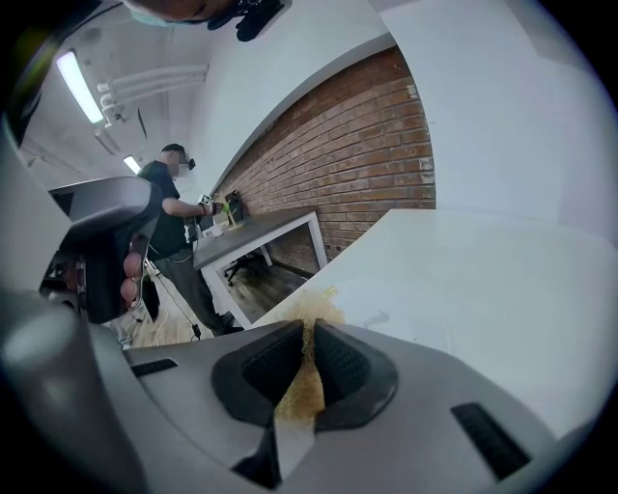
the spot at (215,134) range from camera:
48.4 in
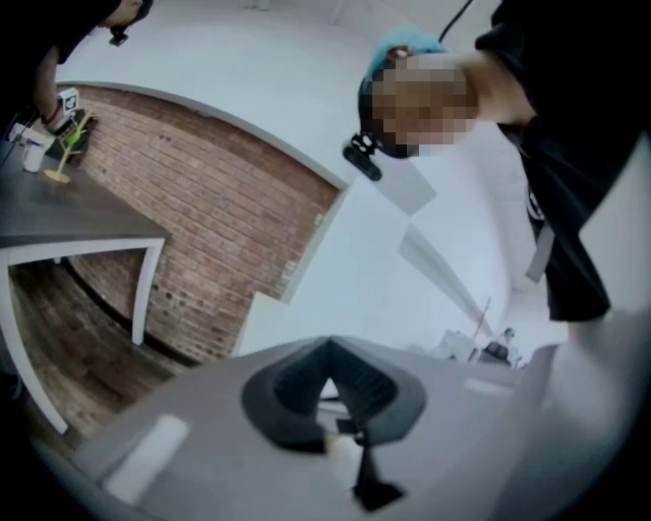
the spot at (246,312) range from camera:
29.3 in
